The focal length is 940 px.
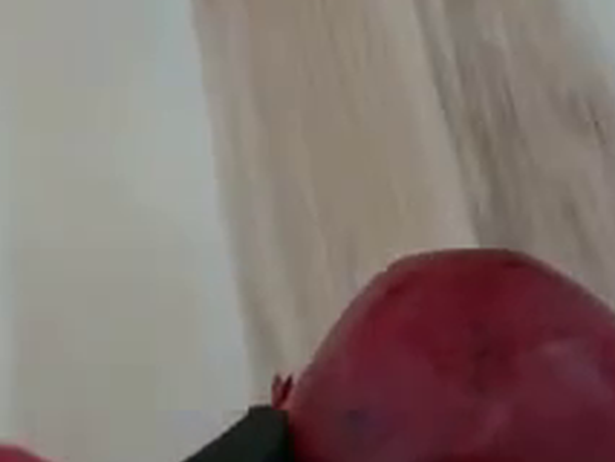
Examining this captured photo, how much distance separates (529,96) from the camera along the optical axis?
17.4 cm

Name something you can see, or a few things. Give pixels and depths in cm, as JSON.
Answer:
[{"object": "small dark red round fruit", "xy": [474, 457], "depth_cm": 9.0}]

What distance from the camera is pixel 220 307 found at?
6.74 inches

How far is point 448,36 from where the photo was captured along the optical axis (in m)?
0.184

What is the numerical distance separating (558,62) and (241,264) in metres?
0.071

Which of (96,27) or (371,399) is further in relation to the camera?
(96,27)

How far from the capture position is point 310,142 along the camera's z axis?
0.181 metres

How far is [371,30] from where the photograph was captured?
7.42 inches

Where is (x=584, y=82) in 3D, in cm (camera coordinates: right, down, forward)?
(5.2, -2.8, 17.2)

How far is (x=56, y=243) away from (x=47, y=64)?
4.3 centimetres

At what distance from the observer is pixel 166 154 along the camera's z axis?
0.188 m

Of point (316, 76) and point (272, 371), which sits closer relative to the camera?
point (272, 371)

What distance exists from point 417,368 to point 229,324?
7.8 centimetres

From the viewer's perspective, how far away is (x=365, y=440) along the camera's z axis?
9.5 cm

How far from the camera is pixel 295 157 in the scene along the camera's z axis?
0.181m

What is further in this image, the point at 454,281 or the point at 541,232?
the point at 541,232

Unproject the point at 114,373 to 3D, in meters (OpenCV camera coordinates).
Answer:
(-0.034, 0.026, 0.171)

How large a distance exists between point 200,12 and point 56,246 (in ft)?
0.188
